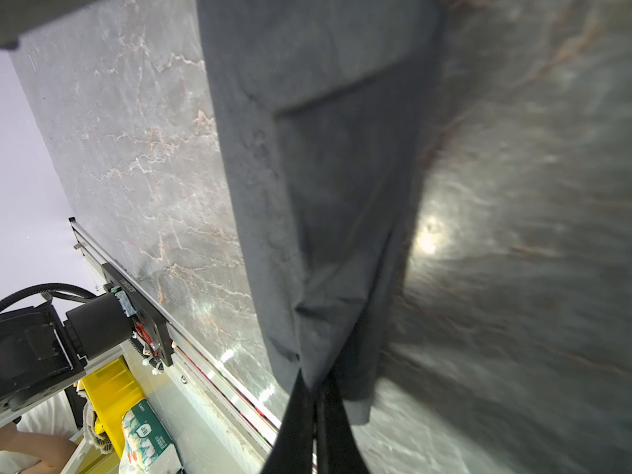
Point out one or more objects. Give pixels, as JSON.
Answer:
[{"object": "napkin", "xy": [320, 164]}]

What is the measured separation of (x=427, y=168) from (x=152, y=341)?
360 mm

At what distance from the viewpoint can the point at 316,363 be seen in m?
0.09

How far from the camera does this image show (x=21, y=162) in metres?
0.45

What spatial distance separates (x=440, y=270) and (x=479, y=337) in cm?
1.9

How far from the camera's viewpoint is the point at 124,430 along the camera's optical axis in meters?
0.57

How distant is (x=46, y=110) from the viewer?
0.35 metres

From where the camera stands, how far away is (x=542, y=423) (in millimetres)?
69

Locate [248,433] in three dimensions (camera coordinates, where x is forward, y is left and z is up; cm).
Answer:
(23.0, 5.7, -15.5)

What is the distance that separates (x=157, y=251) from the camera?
0.23 m

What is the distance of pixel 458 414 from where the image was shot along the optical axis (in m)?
0.08

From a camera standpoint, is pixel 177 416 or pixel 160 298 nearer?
pixel 160 298

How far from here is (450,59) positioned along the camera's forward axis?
54 millimetres

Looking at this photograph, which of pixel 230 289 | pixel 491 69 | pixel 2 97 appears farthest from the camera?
pixel 2 97

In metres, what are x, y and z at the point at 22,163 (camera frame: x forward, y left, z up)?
(0.454, 0.511, 0.120)

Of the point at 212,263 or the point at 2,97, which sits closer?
the point at 212,263

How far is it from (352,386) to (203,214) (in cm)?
11.1
